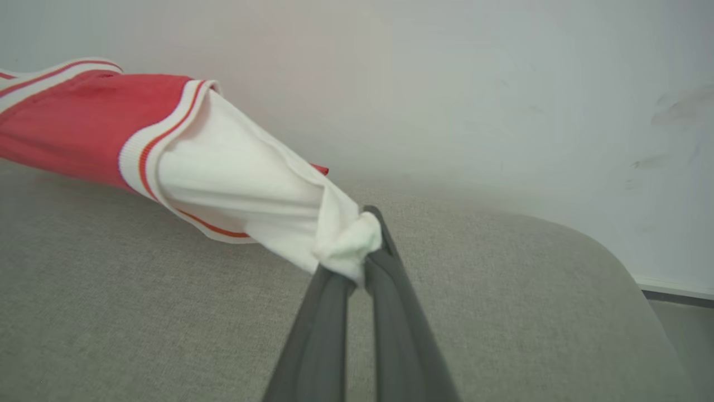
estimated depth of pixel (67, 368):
17.0 cm
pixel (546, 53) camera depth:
34.2 cm
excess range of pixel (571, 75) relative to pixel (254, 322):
15.1 cm
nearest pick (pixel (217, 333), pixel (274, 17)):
Pixel (217, 333)
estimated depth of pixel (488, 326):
22.3 cm
